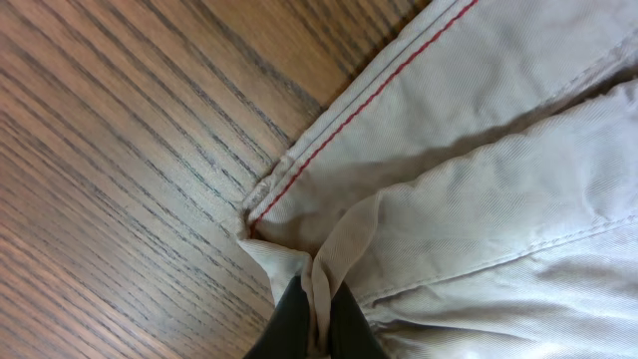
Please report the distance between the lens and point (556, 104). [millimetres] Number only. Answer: 88
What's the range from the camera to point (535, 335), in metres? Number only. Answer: 0.116
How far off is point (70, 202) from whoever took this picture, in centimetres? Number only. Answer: 10.7
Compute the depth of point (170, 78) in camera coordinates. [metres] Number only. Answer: 0.090
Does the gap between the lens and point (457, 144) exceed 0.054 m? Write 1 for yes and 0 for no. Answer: 1
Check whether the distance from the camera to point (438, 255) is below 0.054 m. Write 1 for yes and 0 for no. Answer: 0
